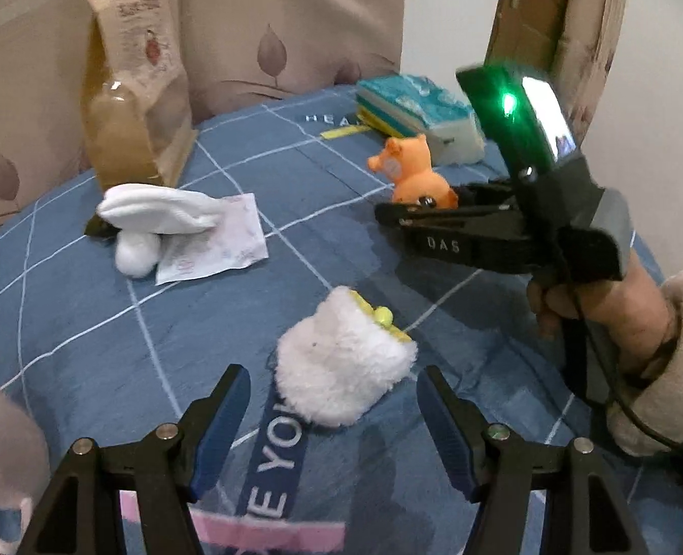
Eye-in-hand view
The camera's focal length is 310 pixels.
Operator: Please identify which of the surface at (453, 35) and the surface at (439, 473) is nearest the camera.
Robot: Looking at the surface at (453, 35) and the surface at (439, 473), the camera sits closer to the surface at (439, 473).
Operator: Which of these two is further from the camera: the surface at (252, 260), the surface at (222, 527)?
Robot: As for the surface at (252, 260) and the surface at (222, 527), the farther away is the surface at (252, 260).
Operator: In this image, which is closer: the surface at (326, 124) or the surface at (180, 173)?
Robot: In this photo, of the surface at (326, 124) and the surface at (180, 173), the one closer to the camera is the surface at (180, 173).
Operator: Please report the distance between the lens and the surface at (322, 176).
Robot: The distance from the camera to the surface at (322, 176) is 30.3 cm.
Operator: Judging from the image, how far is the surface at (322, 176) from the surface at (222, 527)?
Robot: Going straight from the surface at (322, 176) to the surface at (222, 527) covers 30.1 cm.
